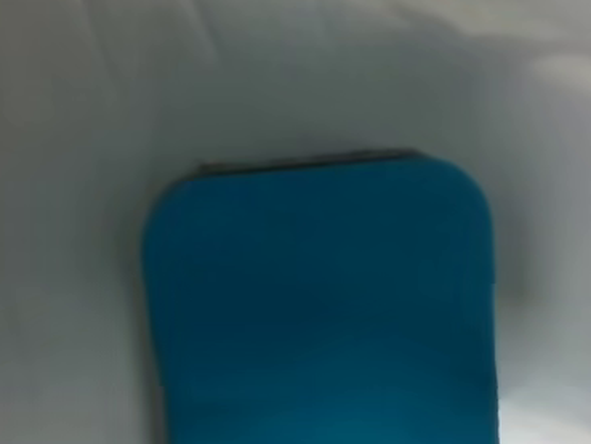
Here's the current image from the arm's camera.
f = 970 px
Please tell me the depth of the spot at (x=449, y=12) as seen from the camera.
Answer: 5.4 inches
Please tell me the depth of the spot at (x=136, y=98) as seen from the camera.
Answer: 5.5 inches
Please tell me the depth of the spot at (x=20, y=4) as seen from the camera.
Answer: 5.4 inches
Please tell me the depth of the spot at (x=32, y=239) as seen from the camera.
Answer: 5.6 inches
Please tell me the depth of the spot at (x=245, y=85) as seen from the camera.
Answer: 5.5 inches
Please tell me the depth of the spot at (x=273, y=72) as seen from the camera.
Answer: 5.5 inches
